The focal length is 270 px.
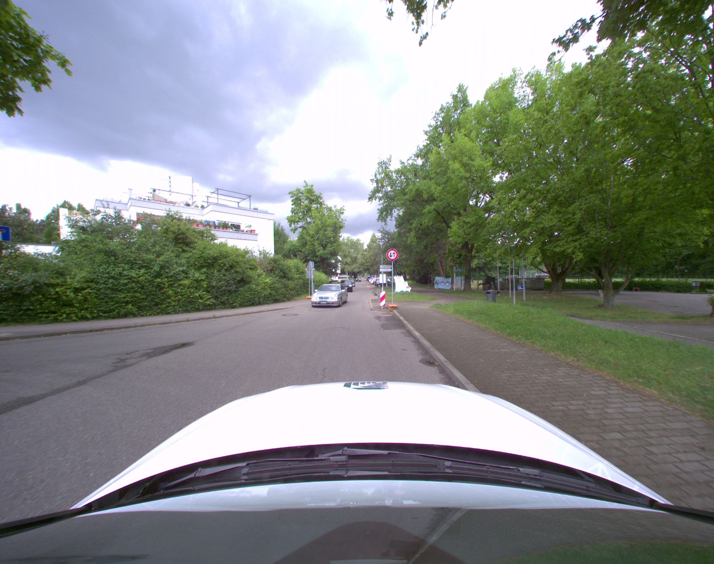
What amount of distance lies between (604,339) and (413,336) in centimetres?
381

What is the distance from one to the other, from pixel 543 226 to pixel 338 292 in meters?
11.6

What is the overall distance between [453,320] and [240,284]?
11787mm

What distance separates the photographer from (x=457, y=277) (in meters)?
32.5

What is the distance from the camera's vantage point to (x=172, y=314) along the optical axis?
11.4 m

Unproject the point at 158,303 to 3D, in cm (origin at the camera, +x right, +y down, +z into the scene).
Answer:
(-842, 92, 1104)

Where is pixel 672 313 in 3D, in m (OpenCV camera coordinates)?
(14.16, 1.51, 12.20)

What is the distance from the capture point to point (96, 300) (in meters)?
9.65

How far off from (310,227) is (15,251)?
26298 mm

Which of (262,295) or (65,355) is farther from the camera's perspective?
(262,295)

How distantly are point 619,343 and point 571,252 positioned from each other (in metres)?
13.2

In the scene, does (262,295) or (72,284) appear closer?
(72,284)

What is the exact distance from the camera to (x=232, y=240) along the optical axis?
2200 centimetres

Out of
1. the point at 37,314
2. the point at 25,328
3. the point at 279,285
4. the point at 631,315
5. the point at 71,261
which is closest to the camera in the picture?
the point at 25,328

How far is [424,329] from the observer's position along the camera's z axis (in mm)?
7548

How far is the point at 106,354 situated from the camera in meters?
5.67

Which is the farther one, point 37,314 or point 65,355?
point 37,314

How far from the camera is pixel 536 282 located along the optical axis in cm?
3545

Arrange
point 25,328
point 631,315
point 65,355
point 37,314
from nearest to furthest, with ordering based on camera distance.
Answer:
point 65,355
point 25,328
point 37,314
point 631,315

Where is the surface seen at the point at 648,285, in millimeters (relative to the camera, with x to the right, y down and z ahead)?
(33652, 593, 31431)

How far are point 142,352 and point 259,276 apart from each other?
10.8 m

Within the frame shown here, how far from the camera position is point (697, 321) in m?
10.4

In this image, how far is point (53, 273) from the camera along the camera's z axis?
8.99 metres
